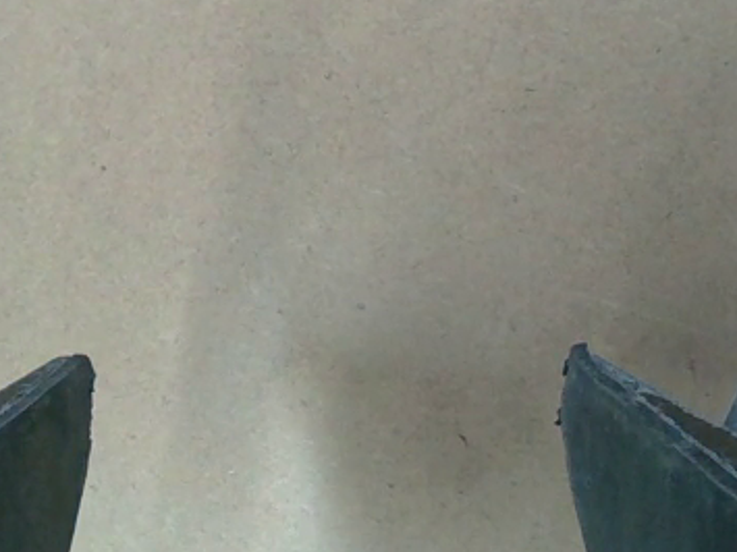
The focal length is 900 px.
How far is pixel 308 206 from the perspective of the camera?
0.185 m

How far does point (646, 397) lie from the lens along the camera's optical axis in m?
0.119

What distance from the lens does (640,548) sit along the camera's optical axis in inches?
4.39

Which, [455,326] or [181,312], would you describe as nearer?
[455,326]

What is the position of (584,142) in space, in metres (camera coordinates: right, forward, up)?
(0.040, 0.167, 0.025)

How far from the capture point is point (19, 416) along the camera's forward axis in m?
0.112

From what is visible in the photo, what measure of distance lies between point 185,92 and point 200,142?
1.2 centimetres

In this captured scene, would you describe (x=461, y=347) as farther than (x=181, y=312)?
No

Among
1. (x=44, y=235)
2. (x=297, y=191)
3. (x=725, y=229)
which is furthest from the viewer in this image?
(x=44, y=235)

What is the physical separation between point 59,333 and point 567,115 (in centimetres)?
12.3

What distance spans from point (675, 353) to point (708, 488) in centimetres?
7.2

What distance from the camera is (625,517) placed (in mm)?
116

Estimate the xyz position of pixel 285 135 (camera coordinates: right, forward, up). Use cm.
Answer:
(-1.8, 18.8, 2.9)

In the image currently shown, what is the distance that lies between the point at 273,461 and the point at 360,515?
0.022 m

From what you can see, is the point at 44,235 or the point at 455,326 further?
the point at 44,235

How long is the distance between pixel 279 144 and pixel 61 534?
0.092 m

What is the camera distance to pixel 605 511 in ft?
0.410

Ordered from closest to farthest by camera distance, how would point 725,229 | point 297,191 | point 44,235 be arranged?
1. point 725,229
2. point 297,191
3. point 44,235

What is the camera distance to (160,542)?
0.194 m

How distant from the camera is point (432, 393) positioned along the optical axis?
17.5 cm

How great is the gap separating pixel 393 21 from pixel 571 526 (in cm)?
10.3

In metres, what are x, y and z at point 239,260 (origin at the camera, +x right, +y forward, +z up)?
(-0.028, 0.191, 0.003)

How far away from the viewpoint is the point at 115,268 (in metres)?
0.201
